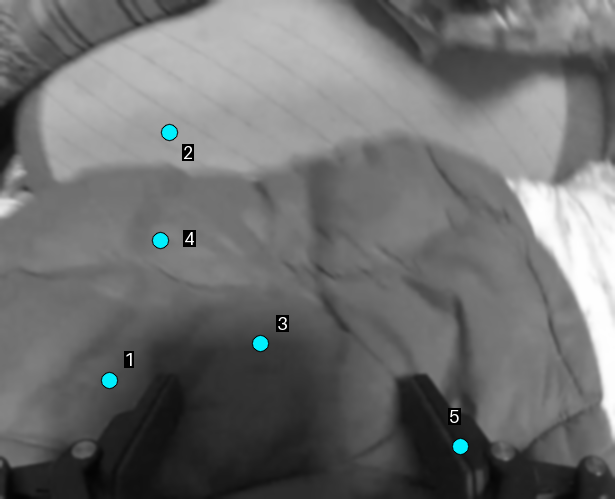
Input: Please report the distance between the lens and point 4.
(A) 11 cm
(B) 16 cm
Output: (B) 16 cm
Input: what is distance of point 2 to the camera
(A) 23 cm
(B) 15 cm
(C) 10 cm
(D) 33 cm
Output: (D) 33 cm
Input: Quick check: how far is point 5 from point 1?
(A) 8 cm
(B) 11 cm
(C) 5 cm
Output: (B) 11 cm
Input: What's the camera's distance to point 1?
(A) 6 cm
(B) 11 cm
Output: (B) 11 cm
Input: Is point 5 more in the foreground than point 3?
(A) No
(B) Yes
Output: (B) Yes
